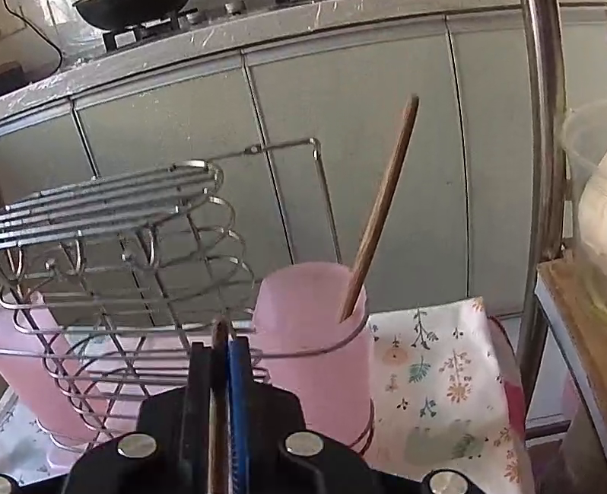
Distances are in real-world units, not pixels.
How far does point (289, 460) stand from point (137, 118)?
935 millimetres

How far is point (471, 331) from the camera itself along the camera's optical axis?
0.400m

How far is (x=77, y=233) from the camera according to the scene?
191mm

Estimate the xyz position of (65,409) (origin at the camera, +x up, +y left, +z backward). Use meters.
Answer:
(-0.124, 0.172, -0.303)

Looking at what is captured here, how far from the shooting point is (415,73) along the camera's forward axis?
81.9 cm

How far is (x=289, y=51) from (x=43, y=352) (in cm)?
70.9

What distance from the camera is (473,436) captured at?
31.6 centimetres

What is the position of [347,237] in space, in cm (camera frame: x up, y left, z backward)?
(1.9, -9.6, -100.3)

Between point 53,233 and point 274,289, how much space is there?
11.8 centimetres

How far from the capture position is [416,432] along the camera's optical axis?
337mm

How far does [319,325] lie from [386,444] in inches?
6.57

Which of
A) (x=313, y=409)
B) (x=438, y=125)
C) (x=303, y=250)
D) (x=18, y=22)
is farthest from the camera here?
(x=18, y=22)

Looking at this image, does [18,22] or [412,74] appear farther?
[18,22]

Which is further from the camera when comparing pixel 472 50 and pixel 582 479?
pixel 472 50

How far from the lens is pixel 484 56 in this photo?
2.589ft

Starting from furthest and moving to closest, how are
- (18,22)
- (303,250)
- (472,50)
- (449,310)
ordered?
(18,22)
(303,250)
(472,50)
(449,310)

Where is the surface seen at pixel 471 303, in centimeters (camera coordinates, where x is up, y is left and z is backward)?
(-5.2, -15.8, -41.4)

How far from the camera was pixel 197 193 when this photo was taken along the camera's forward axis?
202 millimetres

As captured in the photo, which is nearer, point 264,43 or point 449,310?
point 449,310

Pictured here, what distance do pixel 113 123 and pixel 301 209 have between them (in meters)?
0.437

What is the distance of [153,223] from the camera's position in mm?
186

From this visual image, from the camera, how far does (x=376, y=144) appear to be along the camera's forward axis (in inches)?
35.23

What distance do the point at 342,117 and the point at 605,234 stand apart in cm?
63.2
